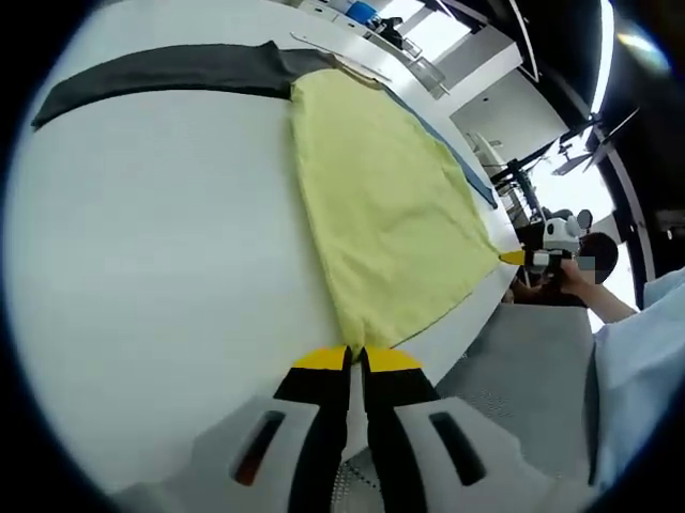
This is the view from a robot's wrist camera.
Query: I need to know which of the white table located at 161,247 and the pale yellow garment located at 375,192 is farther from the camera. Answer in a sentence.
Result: Of the white table located at 161,247 and the pale yellow garment located at 375,192, the one with the larger depth is the pale yellow garment.
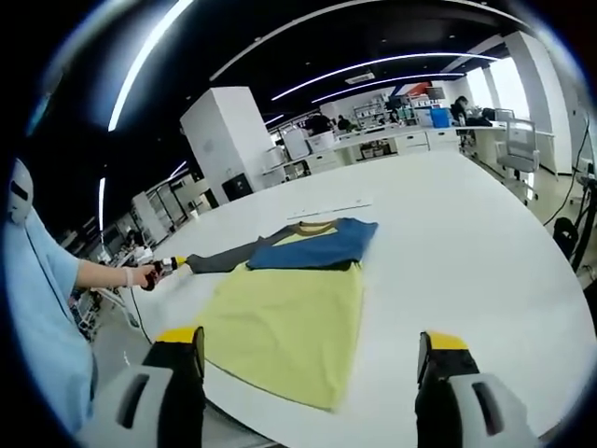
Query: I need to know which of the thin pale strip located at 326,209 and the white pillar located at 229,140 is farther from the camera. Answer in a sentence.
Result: Of the thin pale strip located at 326,209 and the white pillar located at 229,140, the one with the larger depth is the white pillar.
